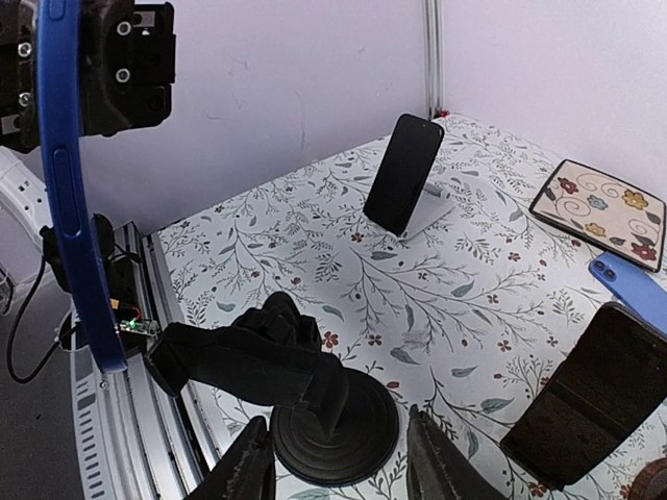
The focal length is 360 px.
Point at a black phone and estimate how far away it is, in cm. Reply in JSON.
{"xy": [415, 141], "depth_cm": 41.3}
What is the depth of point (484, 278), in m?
0.39
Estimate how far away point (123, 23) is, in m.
0.11
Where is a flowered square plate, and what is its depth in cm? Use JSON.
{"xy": [600, 208], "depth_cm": 44.0}
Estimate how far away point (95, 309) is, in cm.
6.3
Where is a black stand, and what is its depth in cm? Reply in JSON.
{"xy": [335, 419], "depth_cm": 10.5}
